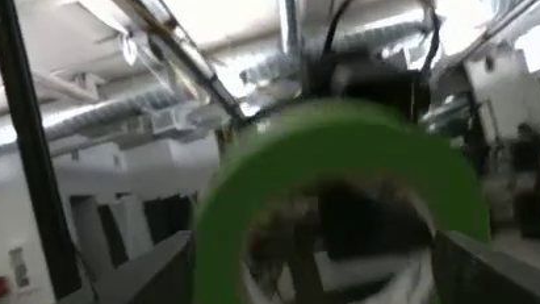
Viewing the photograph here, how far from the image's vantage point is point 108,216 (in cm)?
475.2

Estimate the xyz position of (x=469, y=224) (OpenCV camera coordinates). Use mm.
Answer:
(76, 27, 157)

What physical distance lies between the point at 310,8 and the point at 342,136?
4113 mm

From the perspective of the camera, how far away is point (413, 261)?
187 mm

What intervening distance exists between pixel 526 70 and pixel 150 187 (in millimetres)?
4660

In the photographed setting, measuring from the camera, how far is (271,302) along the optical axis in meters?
0.177

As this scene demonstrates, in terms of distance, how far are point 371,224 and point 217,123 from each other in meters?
5.296

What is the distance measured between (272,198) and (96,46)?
4.078 m

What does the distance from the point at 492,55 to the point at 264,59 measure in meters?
2.723

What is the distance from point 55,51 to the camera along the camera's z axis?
372.2cm

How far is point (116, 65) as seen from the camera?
4160 mm

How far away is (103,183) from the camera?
516.9cm

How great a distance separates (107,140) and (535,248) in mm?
4764

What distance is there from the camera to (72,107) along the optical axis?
4.426 m

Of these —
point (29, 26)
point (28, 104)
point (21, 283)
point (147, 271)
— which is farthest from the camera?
point (21, 283)

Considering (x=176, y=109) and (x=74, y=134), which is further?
(x=176, y=109)

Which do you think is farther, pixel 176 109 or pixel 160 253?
pixel 176 109

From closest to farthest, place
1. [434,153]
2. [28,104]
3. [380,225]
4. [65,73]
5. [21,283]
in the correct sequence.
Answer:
1. [434,153]
2. [380,225]
3. [28,104]
4. [65,73]
5. [21,283]

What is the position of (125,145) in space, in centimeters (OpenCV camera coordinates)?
(-179.6, -7.5, 532.2)

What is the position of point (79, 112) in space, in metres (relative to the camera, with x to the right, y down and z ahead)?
(-1.971, -0.402, 4.446)

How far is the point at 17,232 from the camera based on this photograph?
15.905ft

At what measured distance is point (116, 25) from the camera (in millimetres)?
3509

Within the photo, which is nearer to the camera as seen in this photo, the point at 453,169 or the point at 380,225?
the point at 453,169
